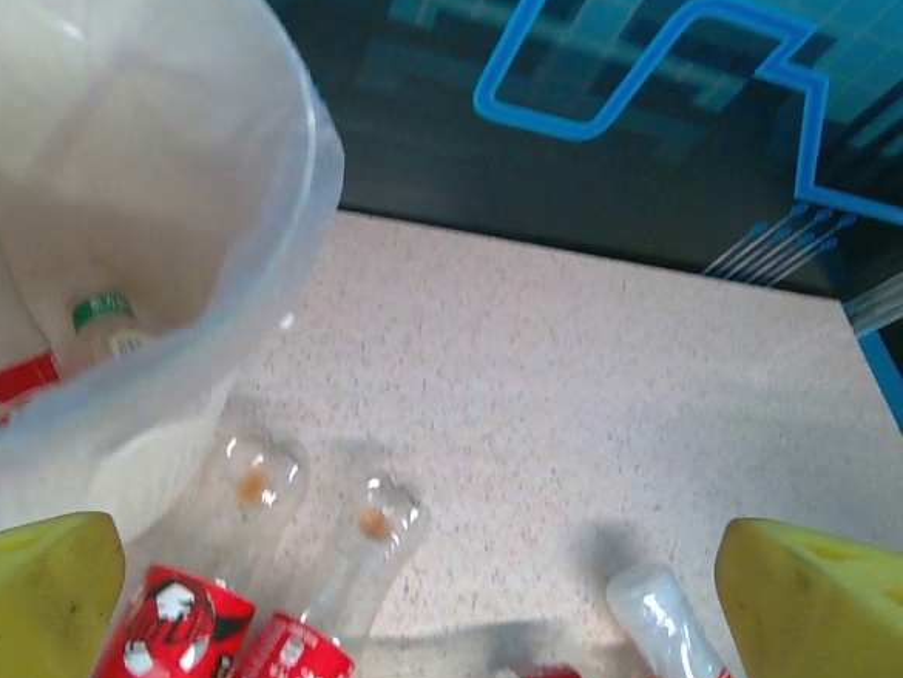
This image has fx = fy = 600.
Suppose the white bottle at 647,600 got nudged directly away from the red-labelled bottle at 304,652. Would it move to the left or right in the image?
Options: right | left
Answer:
right
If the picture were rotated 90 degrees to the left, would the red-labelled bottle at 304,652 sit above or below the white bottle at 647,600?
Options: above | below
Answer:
below
